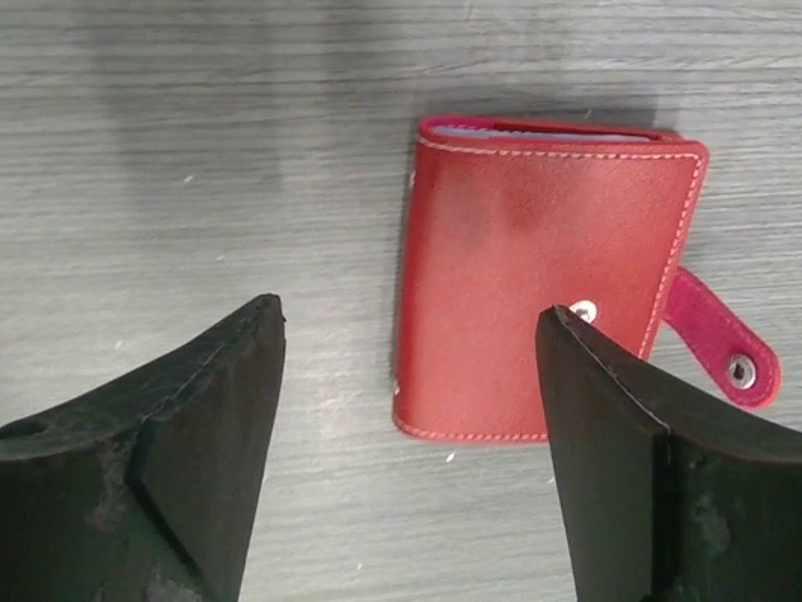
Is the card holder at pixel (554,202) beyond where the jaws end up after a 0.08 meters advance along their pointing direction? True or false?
false

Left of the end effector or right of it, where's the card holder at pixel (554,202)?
Right, that's it.

